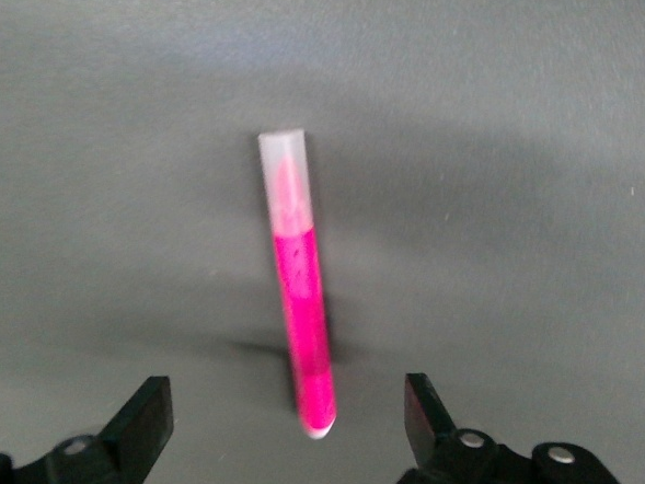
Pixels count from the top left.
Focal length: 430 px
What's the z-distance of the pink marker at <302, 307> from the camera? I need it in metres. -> roughly 0.169 metres
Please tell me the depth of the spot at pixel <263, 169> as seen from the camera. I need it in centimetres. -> roughly 15.3 centimetres
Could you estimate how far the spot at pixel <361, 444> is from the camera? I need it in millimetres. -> roughly 206 millimetres
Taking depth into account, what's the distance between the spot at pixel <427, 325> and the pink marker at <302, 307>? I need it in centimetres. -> roughly 5.4 centimetres
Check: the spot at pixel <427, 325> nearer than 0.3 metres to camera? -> yes
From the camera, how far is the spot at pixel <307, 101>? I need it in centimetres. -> roughly 14.7 centimetres
